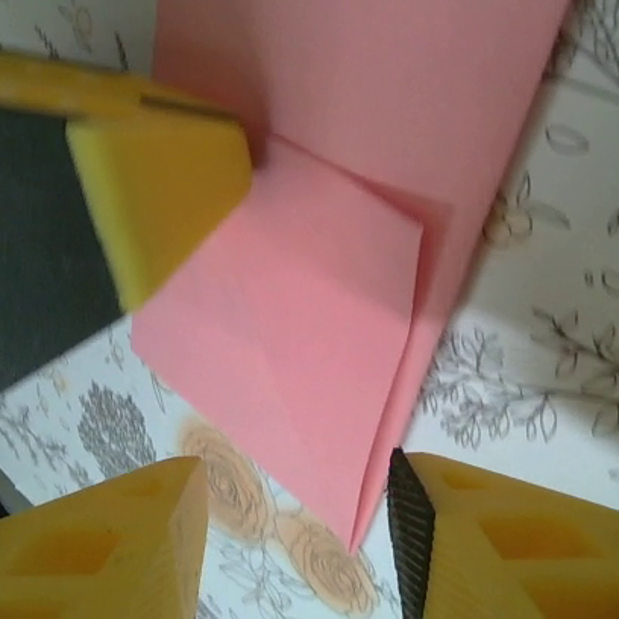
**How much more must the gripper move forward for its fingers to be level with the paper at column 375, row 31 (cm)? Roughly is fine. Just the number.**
4

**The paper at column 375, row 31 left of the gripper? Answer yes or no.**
No

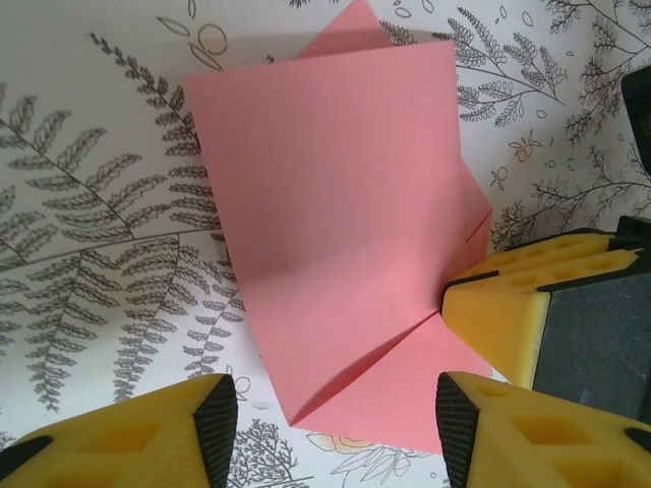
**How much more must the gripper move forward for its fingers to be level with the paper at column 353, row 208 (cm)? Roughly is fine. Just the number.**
5

